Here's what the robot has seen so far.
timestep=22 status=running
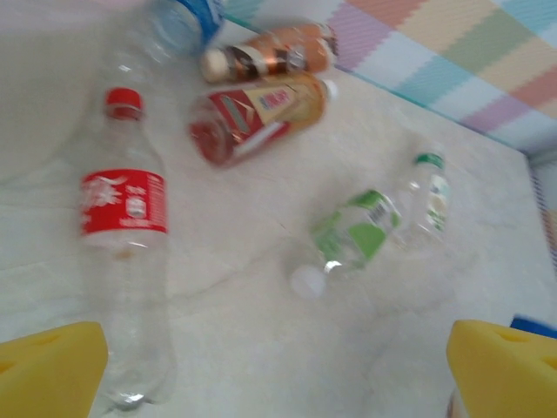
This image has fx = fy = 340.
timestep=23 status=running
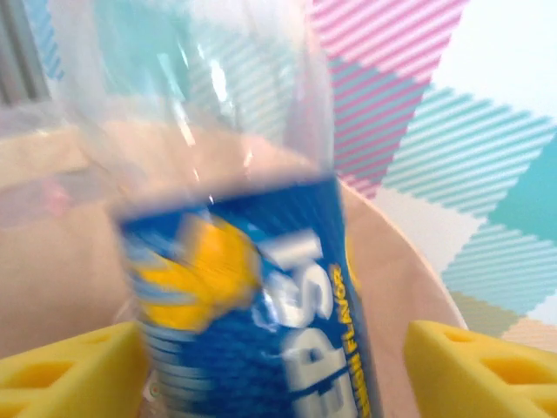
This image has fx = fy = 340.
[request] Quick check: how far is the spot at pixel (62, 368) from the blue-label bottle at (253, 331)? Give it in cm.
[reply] 3.9
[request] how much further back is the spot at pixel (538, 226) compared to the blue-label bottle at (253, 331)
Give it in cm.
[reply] 19.4
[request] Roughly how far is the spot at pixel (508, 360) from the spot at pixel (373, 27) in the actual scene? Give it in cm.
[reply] 20.7
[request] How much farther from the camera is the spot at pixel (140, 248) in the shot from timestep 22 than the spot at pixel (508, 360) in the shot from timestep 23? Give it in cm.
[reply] 22.4
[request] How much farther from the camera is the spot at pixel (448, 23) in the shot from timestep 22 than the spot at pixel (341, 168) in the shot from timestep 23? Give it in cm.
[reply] 16.2
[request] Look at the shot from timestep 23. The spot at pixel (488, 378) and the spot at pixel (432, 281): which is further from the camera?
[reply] spot at pixel (432, 281)
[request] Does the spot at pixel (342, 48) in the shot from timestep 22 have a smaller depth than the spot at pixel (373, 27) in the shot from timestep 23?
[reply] no
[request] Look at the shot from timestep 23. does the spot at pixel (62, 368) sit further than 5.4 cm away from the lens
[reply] yes
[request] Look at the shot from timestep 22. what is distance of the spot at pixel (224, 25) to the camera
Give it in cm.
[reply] 42.1
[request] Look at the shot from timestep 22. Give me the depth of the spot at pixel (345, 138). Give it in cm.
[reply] 46.0
